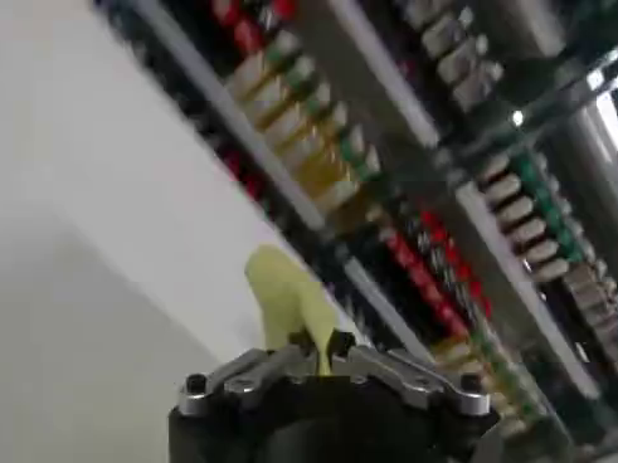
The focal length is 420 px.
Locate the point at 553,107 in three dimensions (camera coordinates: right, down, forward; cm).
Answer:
(53.3, -27.1, 92.2)

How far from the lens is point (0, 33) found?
12.16 inches

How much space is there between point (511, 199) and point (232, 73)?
2.662 feet

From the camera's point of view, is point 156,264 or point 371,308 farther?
point 371,308

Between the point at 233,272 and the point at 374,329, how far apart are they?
1.127m

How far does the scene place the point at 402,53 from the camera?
102.7 centimetres

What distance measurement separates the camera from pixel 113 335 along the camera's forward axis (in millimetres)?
244

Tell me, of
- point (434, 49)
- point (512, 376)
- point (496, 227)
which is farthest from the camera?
point (512, 376)

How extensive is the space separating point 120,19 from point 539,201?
3.975ft

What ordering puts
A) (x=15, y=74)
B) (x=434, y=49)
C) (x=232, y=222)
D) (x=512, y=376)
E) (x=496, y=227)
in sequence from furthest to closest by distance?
(x=512, y=376) > (x=496, y=227) > (x=434, y=49) > (x=232, y=222) > (x=15, y=74)

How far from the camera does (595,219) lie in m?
1.390

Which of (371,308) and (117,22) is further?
(371,308)

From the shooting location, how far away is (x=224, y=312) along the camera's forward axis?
1.175ft

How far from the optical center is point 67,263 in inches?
9.63

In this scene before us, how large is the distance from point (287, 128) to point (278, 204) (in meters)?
0.299

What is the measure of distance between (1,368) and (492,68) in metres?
1.139

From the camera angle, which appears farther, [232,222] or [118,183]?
[232,222]

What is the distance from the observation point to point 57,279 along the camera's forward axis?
23.2 cm

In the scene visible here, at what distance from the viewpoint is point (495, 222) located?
1.162 metres

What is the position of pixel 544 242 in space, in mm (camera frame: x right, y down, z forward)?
(660, 31, 1181)

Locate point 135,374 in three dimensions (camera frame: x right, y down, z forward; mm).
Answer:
(-104, 85, 242)

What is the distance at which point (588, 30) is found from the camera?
1038 millimetres

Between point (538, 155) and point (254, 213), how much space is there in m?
0.901
